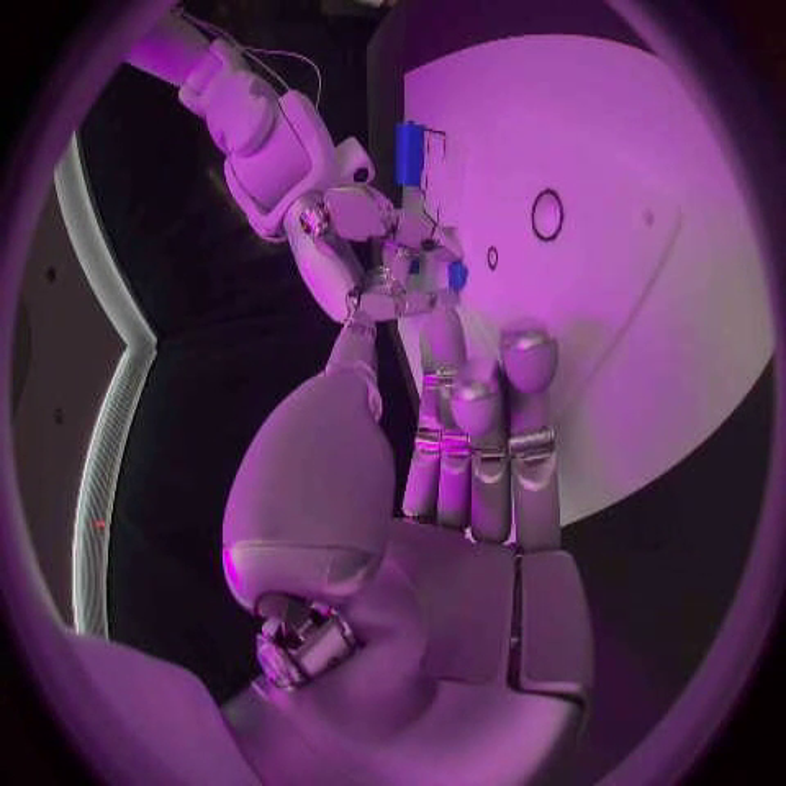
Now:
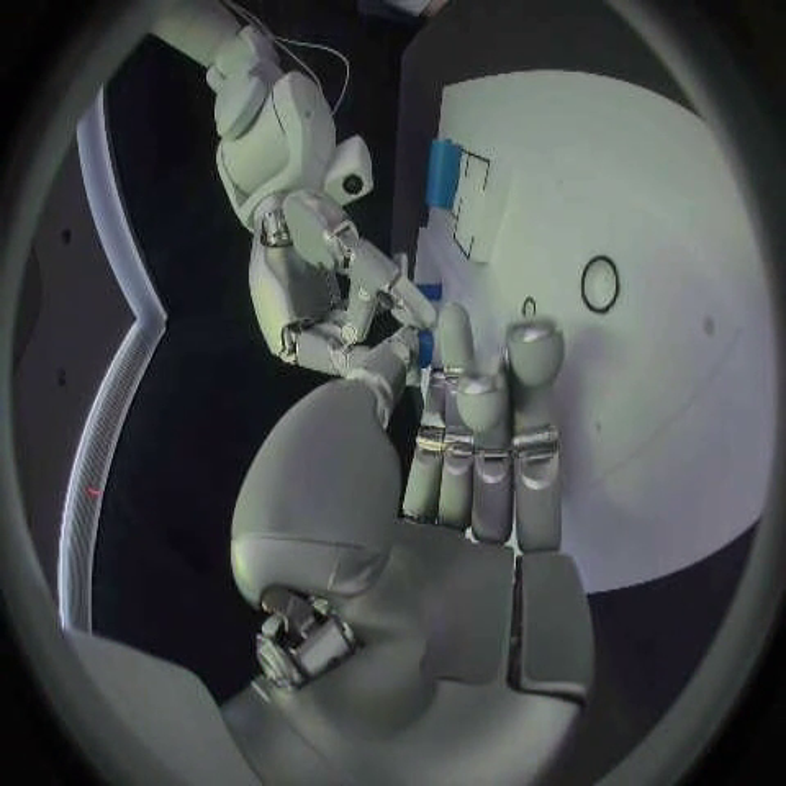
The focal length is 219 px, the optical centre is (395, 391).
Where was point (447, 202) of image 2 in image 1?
[415, 179]
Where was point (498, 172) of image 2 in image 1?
[454, 141]
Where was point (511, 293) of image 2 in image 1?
[476, 248]
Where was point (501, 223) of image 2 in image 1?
[462, 187]
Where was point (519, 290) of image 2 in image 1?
[482, 242]
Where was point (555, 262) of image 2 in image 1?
[509, 208]
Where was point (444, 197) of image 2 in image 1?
[412, 175]
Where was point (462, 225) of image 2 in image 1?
[429, 197]
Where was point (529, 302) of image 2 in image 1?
[492, 251]
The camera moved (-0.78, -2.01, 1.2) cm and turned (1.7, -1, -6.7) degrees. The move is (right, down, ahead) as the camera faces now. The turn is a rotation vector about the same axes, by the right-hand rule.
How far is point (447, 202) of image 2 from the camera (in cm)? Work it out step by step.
Same point in image 1: (415, 179)
Lens distortion: too large to triangulate
Depth by eye: about 19.4 cm
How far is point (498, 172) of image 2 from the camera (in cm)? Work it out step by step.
Same point in image 1: (454, 141)
Lens distortion: too large to triangulate
Depth by eye: about 11.3 cm
